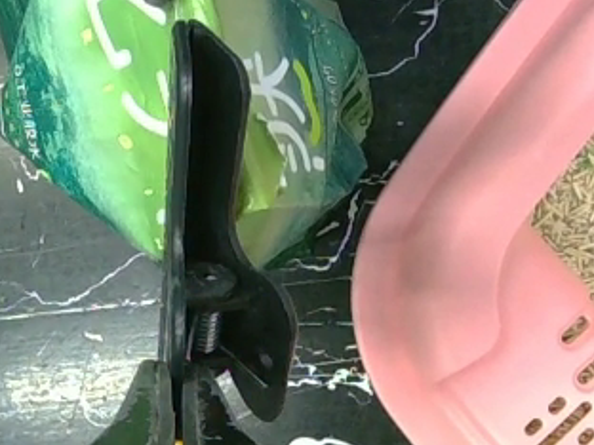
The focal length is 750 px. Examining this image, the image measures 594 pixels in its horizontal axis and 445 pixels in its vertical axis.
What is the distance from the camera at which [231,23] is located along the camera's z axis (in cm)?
18.4

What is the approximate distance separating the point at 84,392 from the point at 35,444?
0.110 feet

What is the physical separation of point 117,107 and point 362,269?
0.330 feet

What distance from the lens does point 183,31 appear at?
0.123 meters

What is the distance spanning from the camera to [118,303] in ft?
1.070

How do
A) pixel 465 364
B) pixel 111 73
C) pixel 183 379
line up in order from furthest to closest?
1. pixel 465 364
2. pixel 111 73
3. pixel 183 379

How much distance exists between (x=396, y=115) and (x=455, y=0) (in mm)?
54

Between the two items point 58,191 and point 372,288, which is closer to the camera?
point 372,288

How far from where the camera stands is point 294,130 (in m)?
0.194

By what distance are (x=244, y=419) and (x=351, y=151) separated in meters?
0.142

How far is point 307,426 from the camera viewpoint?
32.0 cm

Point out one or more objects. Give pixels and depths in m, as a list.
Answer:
- black clip [217, 225]: 0.134 m

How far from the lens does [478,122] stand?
0.805ft

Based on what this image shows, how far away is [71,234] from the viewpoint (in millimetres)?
330

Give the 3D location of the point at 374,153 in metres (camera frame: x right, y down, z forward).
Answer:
(0.032, -0.029, 0.333)

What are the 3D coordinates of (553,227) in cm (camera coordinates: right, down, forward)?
(10.1, 0.3, 31.6)

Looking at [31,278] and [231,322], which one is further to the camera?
[31,278]

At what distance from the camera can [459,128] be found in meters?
0.248
